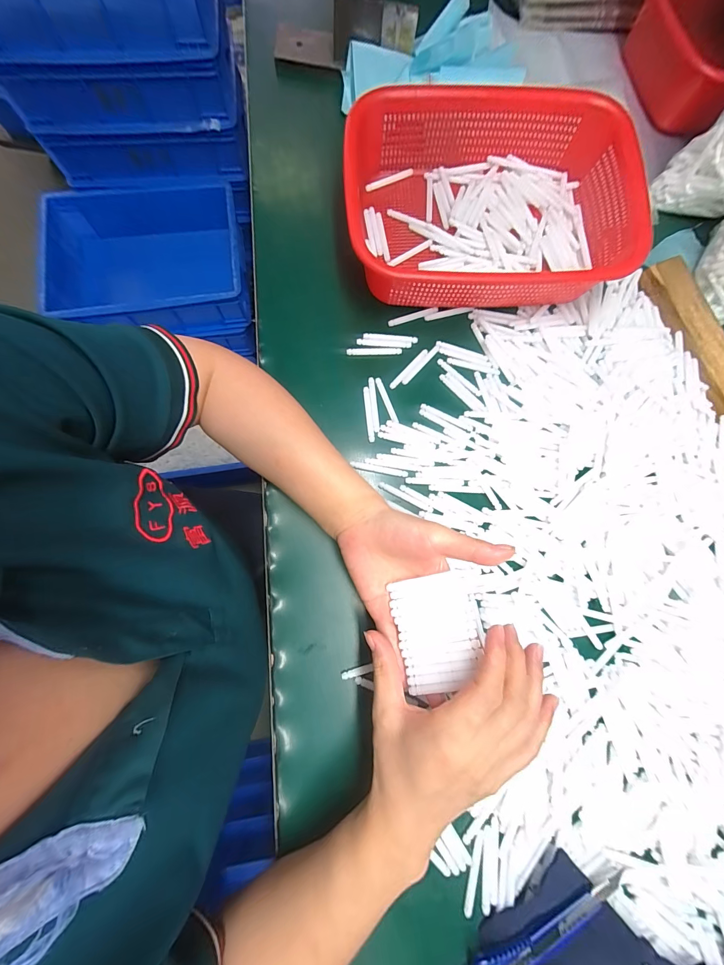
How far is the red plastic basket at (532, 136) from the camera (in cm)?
36.7
